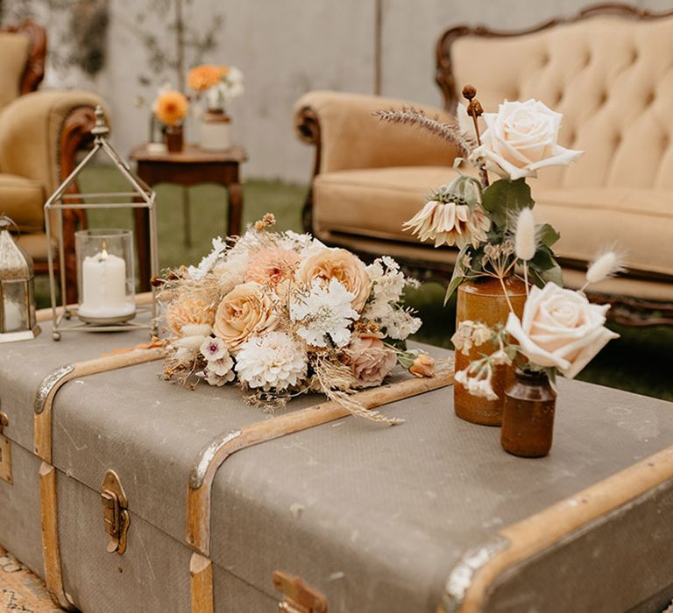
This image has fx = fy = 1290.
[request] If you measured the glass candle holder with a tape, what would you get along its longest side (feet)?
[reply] 0.4
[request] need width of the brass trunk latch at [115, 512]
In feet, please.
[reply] 0.1
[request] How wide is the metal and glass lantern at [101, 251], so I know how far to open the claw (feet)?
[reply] 0.5
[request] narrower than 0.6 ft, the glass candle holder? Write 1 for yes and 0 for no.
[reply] 1
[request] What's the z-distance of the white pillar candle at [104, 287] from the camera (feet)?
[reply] 5.8
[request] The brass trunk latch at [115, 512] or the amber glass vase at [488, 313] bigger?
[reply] amber glass vase
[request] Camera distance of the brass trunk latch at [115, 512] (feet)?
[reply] 4.7
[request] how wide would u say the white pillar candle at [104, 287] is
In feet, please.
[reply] 0.2
